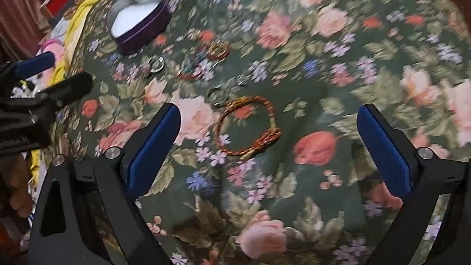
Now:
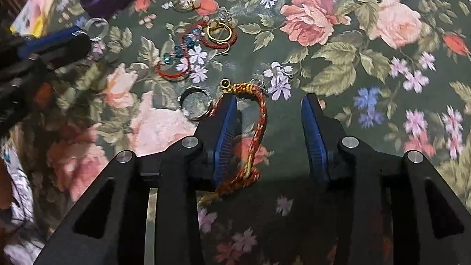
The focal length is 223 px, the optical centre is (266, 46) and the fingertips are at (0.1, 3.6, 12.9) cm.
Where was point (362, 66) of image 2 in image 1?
[307, 51]
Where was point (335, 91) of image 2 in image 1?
[291, 67]
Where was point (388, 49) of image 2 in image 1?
[324, 38]
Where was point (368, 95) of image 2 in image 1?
[311, 63]
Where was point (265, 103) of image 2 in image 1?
[250, 85]
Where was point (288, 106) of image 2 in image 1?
[265, 83]
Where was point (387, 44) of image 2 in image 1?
[323, 35]
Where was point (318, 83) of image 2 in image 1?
[281, 66]
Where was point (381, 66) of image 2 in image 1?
[319, 48]
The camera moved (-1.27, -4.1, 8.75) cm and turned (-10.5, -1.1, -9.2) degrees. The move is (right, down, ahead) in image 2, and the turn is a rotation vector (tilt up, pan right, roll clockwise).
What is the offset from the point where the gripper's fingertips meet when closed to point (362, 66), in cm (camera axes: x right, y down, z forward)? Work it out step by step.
Match in image 1: (307, 51)
Lens distortion: small
With the camera's turn undone = (307, 51) rotated by (10.5, 1.1, 9.2) degrees = (314, 17)
Parallax in y = 17 - 66 = -49 px
Pixels from centre = 17 - 46 = -29 px
Depth = (focal length * move down - pixels from centre * move ahead) / parallax = (223 * (-4.1) - (-29) * 8.75) / (-49) = (-914.3 - (-253.75)) / (-49) = -660.55 / (-49) = 13.5 cm
Right of the camera ~ 6.3 cm
Down from the camera ~ 1.4 cm
Offset = (right, down, depth) - fingertips = (6.3, 1.4, 13.5) - (0.1, 3.6, 12.9) = (6.2, -2.2, 0.6) cm
Between the fingers? no
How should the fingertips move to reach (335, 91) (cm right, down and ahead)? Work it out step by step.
Match in image 1: (291, 67)
Lens distortion: small
With the camera's turn undone = (291, 67) rotated by (10.5, 1.1, 9.2) degrees = (295, 30)
Parallax in y = 30 - 91 = -61 px
Pixels from centre = 30 - 46 = -16 px
Depth = (focal length * move down - pixels from centre * move ahead) / parallax = (223 * (-4.1) - (-16) * 8.75) / (-61) = (-914.3 - (-140)) / (-61) = -774.3 / (-61) = 12.7 cm
Right of the camera ~ 4.1 cm
Down from the camera ~ 2.8 cm
Offset = (right, down, depth) - fingertips = (4.1, 2.8, 12.7) - (0.1, 3.6, 12.9) = (4.0, -0.8, -0.2) cm
Between the fingers? maybe
